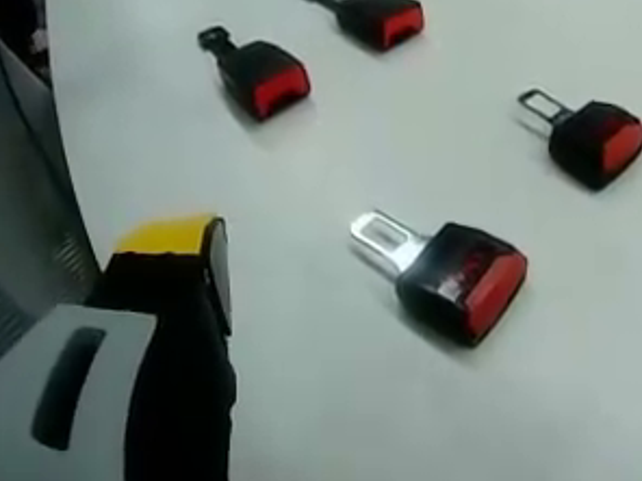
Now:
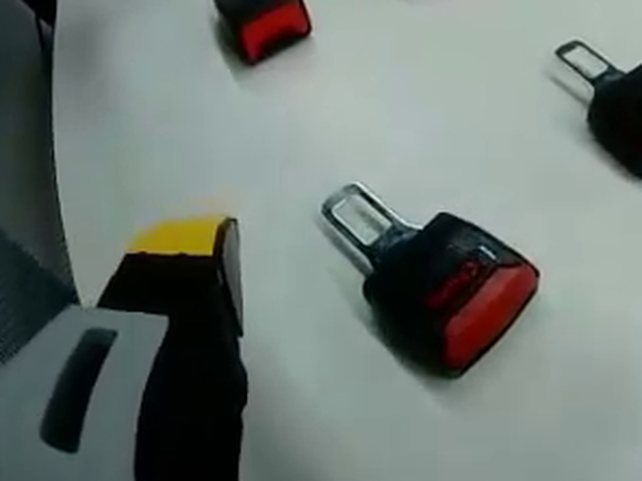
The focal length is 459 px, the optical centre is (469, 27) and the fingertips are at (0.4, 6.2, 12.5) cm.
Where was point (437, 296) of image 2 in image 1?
[453, 282]
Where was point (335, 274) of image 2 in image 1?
[367, 282]
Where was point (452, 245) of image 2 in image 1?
[460, 244]
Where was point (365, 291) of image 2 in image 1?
[395, 290]
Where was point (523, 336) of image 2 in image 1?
[519, 313]
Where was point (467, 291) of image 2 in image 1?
[477, 274]
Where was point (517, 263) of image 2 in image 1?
[511, 252]
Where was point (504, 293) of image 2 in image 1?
[504, 275]
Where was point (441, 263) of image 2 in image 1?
[453, 258]
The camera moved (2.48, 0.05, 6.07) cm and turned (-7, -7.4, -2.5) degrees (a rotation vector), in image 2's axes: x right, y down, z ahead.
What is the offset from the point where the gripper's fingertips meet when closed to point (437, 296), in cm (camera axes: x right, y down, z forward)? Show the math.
Same point in image 1: (453, 282)
Lens distortion: large, but it mostly cancels out here
Corrected for the turn = (453, 282) rotated by (7, 7.4, 2.5) degrees = (502, 214)
Disparity in y = 214 - 296 = -82 px
Pixels from centre = 214 - 27 = 187 px
Depth = (focal length * move down - pixels from centre * move ahead) / disparity = (459 * 0.05 - 187 * 6.07) / (-82) = (22.95 - 1135.09) / (-82) = -1112.14 / (-82) = 13.6 cm
Right of the camera: about -1.1 cm
Down from the camera: about 9.1 cm
Offset = (right, down, depth) - fingertips = (-1.1, 9.1, 13.6) - (0.4, 6.2, 12.5) = (-1.5, 2.9, 1.1) cm
Between the fingers? no
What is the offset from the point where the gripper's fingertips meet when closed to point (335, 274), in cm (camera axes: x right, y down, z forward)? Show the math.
Same point in image 1: (367, 282)
Lens distortion: large, but it mostly cancels out here
Corrected for the turn = (367, 282) rotated by (7, 7.4, 2.5) degrees = (423, 206)
Disparity in x = 423 - 335 = 88 px
Pixels from centre = 423 - 469 = -46 px
Depth = (focal length * move right - pixels from centre * move ahead) / disparity = (459 * 2.48 - (-46) * 6.07) / 88 = (1138.32 - (-279.22)) / 88 = 1417.54 / 88 = 16.1 cm
Right of the camera: about -5.5 cm
Down from the camera: about 10.0 cm
Offset = (right, down, depth) - fingertips = (-5.5, 10.0, 16.1) - (0.4, 6.2, 12.5) = (-5.9, 3.8, 3.6) cm
Between the fingers? no
